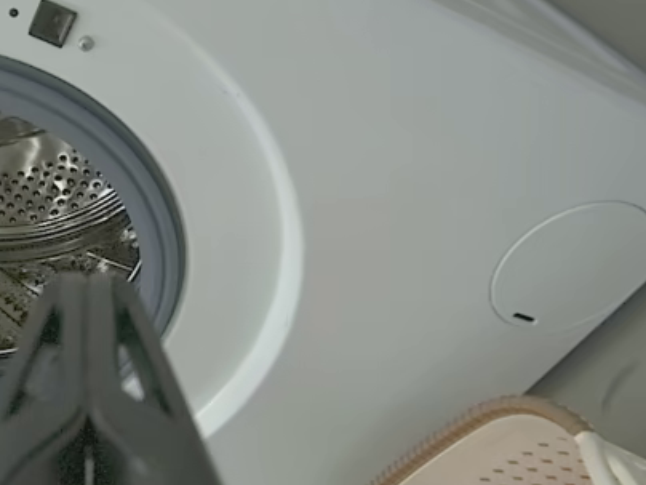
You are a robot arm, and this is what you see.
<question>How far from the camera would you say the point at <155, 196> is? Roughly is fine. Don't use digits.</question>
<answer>Five hundred three millimetres.</answer>
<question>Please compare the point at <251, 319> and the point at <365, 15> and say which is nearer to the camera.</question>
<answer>The point at <365, 15>.</answer>
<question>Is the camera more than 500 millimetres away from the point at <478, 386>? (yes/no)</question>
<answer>Yes.</answer>
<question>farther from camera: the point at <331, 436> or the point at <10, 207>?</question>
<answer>The point at <10, 207>.</answer>
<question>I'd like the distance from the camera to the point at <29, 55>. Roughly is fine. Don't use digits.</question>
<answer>Four hundred twenty-nine millimetres.</answer>
